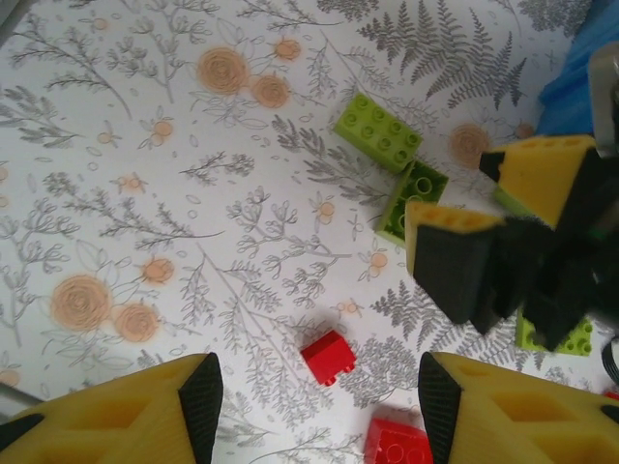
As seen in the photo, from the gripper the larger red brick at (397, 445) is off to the right.
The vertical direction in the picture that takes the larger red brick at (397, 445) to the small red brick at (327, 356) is up.
